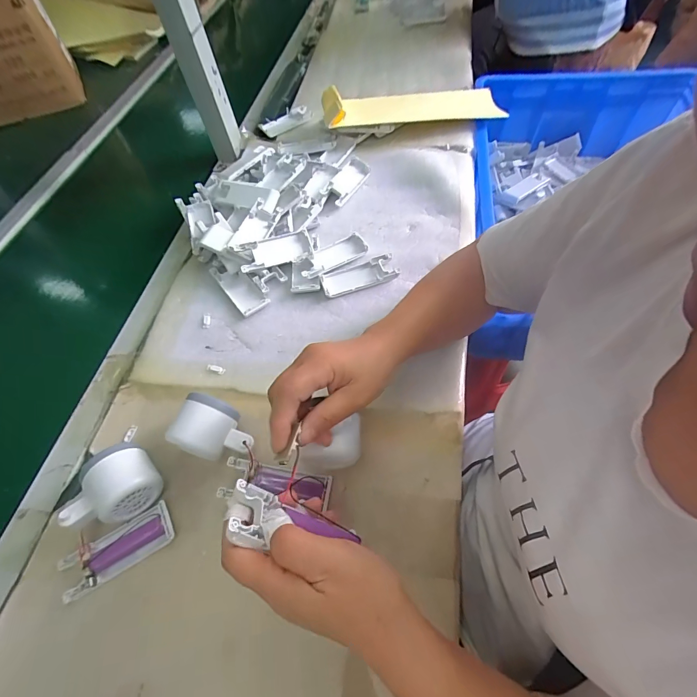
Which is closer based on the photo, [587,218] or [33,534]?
[587,218]

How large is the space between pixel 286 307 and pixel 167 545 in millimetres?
291

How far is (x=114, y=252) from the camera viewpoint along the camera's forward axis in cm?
102.5

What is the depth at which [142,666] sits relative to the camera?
1.016 ft

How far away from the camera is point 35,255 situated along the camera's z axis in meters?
0.954

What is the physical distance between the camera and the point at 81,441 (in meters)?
0.417

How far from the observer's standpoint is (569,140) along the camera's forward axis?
78.3 cm

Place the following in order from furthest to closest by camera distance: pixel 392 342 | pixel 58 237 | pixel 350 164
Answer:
pixel 58 237 > pixel 350 164 > pixel 392 342

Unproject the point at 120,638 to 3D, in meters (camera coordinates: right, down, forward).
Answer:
(-0.197, 0.252, 0.320)

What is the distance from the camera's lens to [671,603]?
167 millimetres

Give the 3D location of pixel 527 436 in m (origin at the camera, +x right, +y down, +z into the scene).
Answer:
(0.120, 0.059, 0.248)

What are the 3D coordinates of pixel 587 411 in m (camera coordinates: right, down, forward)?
(0.140, 0.037, 0.216)

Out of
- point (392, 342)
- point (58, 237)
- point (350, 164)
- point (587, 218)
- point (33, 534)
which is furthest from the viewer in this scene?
point (58, 237)

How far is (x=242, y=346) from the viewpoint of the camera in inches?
18.28

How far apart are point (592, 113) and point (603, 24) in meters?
0.214

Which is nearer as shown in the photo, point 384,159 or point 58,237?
point 384,159

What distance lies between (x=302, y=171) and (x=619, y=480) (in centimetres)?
56.2

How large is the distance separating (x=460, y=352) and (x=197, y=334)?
328mm

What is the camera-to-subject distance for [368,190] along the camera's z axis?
1.942ft

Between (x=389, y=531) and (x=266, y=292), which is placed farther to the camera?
(x=266, y=292)

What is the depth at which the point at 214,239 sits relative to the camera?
0.498 metres

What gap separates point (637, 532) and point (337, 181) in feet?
1.845

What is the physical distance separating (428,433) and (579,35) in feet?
3.123
